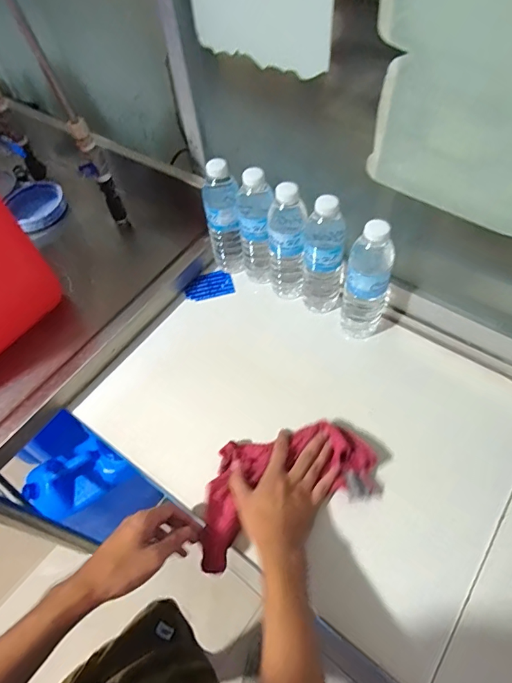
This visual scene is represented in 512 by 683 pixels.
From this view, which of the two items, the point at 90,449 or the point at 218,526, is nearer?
the point at 218,526

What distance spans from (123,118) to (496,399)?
0.835 meters

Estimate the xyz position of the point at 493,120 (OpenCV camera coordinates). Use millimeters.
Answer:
(240, -223, 440)

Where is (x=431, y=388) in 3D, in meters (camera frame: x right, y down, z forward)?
(0.264, 0.070, 0.653)

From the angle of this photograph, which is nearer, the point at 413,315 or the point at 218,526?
the point at 218,526

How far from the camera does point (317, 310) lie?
2.417ft

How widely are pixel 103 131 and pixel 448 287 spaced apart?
741 mm

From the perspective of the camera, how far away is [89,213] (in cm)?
85.9

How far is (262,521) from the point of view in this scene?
50.1cm

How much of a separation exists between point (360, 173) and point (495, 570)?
0.523 meters

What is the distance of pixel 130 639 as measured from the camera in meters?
0.650

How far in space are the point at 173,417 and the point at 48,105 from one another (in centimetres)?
82.3

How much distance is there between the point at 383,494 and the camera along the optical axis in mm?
559

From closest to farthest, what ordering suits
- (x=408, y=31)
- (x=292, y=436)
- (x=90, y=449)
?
(x=408, y=31) → (x=292, y=436) → (x=90, y=449)

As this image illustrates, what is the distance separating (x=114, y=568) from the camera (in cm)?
43.3

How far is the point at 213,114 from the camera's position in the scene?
66.2cm

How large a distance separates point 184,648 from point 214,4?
89.4 cm

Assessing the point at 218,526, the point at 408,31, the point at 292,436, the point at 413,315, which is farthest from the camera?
the point at 413,315

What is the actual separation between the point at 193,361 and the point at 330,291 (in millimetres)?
251

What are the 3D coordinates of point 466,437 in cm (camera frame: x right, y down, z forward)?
(29.3, 13.4, 60.5)

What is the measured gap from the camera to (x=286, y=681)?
0.368 meters

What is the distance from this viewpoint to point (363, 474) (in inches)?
22.13
